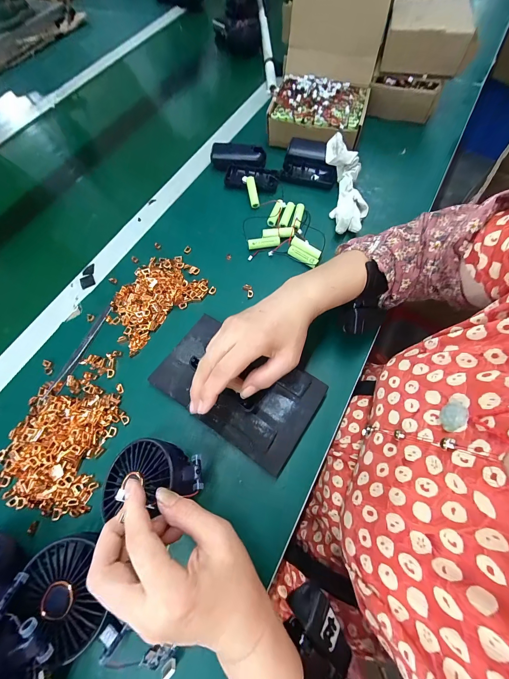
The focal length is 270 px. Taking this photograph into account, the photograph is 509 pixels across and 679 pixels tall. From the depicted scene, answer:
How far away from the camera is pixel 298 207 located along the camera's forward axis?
0.460 m

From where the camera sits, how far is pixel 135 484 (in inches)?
8.10

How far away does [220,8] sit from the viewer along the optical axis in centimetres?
86.6

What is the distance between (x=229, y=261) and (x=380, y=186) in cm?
31.3

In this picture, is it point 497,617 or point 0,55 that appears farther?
point 0,55

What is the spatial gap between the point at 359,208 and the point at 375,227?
41mm

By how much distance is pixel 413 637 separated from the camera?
0.565 ft

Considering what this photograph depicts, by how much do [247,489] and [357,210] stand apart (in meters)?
0.443

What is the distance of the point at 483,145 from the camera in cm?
119.6

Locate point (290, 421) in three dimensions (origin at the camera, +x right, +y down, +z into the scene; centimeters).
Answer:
(4.0, 9.4, 30.1)

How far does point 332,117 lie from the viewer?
472 mm

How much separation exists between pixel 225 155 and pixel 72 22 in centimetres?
96.5

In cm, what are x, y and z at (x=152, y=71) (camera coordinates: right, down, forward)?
(-44.6, -115.9, 121.1)

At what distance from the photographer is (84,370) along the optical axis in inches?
14.05

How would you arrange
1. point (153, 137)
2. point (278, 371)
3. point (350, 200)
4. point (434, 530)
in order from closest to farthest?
point (434, 530) → point (278, 371) → point (350, 200) → point (153, 137)

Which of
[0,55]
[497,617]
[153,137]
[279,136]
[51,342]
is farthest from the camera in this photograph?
[153,137]

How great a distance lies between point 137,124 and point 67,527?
6.152 feet

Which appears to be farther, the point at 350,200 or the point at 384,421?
the point at 350,200

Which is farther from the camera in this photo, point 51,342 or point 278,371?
point 51,342

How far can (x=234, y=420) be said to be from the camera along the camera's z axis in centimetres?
29.1

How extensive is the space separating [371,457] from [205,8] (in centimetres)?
131.3

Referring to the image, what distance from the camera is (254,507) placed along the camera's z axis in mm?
285

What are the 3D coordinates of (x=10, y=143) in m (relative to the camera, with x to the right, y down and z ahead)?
(-0.580, -0.463, 0.658)
